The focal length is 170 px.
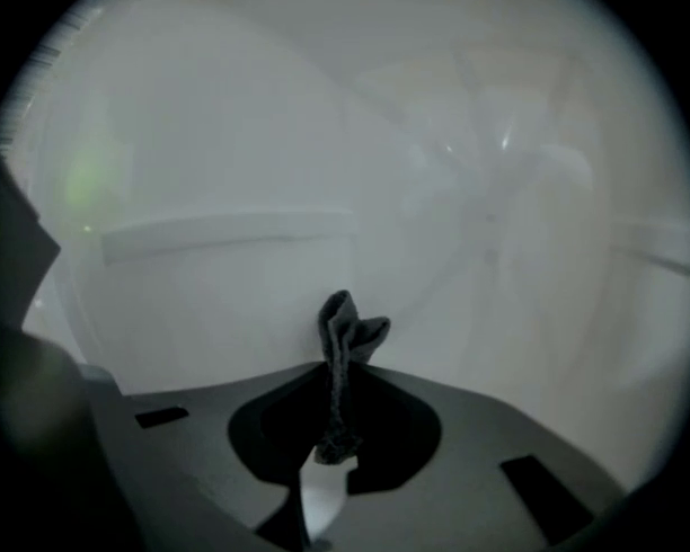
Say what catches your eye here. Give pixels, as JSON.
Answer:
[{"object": "dark grey cloth", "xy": [344, 327]}, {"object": "pale inner wall", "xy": [264, 270]}]

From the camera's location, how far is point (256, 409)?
48mm

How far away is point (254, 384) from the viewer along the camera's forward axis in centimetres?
6.2

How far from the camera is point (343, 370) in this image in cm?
9.4

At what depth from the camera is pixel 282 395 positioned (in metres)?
0.059

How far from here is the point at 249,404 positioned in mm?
50

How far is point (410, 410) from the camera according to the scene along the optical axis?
5.4cm
